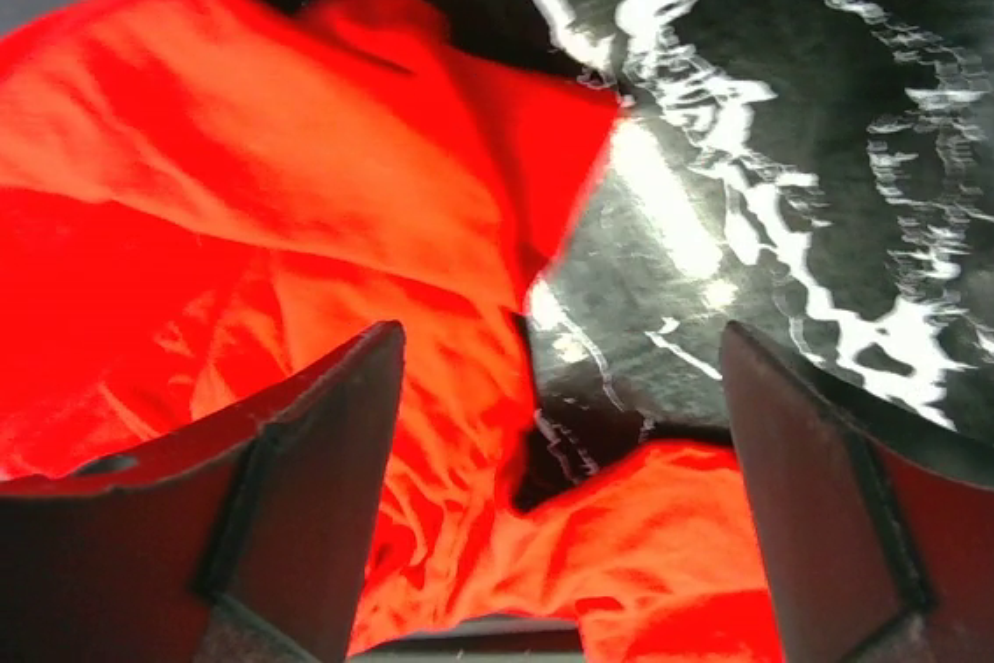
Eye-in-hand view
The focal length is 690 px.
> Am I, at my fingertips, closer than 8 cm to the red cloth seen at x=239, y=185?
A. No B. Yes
A
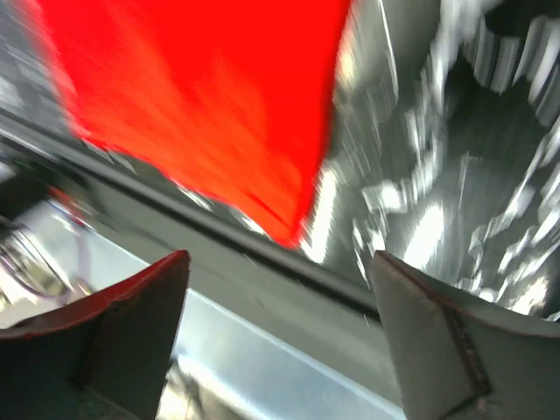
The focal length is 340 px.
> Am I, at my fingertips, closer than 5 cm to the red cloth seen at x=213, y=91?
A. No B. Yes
A
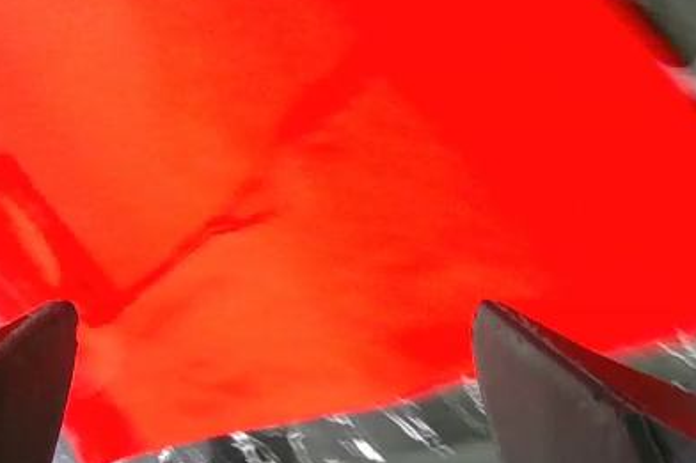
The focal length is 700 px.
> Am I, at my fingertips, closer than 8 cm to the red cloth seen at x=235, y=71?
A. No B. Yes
A
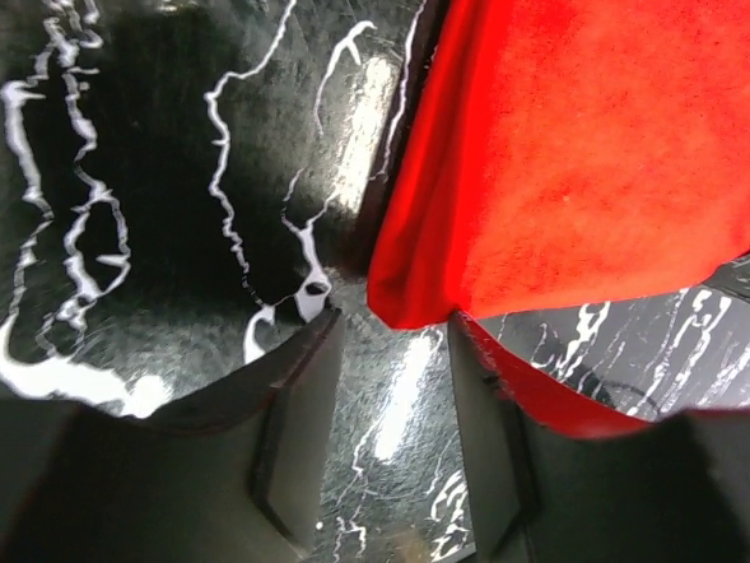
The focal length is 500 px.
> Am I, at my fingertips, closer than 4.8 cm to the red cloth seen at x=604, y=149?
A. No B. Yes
A
